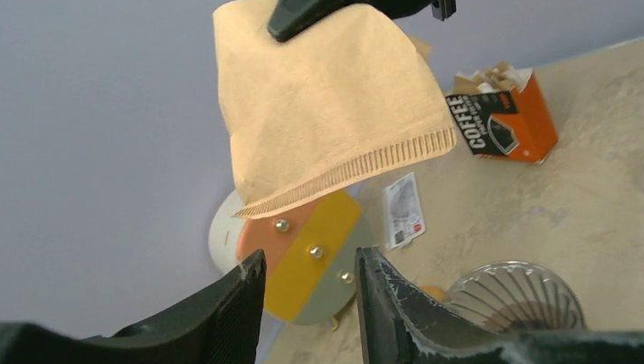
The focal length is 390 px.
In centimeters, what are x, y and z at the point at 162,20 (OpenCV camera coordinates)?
(-27.7, -28.2, 68.7)

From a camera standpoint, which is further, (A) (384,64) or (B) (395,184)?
(B) (395,184)

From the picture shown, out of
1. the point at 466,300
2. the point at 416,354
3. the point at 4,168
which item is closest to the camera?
the point at 416,354

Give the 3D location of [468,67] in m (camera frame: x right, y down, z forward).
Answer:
(0.343, -0.267, 0.887)

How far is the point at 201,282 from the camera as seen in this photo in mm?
709

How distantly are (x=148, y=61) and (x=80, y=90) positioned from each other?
0.118 m

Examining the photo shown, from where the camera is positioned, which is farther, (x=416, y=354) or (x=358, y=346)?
(x=358, y=346)

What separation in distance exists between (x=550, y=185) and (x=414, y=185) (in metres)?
0.267

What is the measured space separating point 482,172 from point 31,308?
735 millimetres

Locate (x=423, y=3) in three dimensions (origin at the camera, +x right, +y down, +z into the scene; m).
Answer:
(0.047, -0.083, 0.179)

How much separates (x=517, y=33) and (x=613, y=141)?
341 millimetres

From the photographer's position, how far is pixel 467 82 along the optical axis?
0.597 metres

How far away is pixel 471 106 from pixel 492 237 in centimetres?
21.0

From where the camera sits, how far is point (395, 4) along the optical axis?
173 mm

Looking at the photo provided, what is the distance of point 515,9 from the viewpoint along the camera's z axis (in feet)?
2.371

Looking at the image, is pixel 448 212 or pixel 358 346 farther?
pixel 448 212

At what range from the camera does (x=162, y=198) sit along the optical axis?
2.224ft

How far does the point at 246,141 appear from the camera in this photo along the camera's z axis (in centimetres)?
17.2

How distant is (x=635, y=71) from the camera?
56.8 centimetres

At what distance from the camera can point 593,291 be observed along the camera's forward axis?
415mm

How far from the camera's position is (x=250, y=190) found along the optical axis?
0.561 ft

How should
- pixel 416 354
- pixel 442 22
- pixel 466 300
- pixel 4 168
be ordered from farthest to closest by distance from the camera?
1. pixel 442 22
2. pixel 4 168
3. pixel 466 300
4. pixel 416 354

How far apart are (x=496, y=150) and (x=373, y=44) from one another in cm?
57.5
